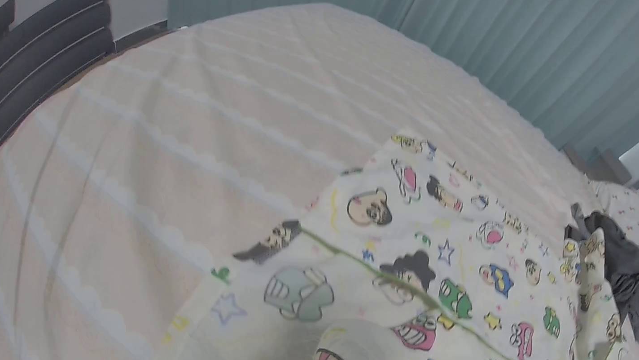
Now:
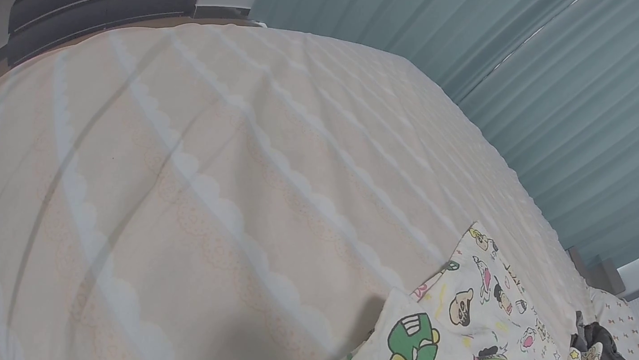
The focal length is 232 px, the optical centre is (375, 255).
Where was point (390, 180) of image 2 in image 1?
[283, 117]
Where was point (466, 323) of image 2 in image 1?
[384, 222]
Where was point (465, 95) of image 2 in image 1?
[404, 18]
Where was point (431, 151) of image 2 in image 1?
[344, 77]
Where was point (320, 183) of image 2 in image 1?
[202, 144]
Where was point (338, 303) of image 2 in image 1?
[217, 233]
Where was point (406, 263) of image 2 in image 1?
[296, 183]
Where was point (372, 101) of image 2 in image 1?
[270, 55]
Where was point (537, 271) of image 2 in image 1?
[508, 166]
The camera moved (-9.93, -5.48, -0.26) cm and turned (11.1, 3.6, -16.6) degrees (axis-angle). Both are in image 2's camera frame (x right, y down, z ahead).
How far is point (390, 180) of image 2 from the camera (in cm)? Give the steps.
Same point in image 1: (283, 117)
Lens distortion: too large to triangulate
Depth by eye ~ 26.9 cm
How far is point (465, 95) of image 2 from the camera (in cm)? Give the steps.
Same point in image 1: (404, 18)
Lens distortion: too large to triangulate
Depth by eye ~ 109.7 cm
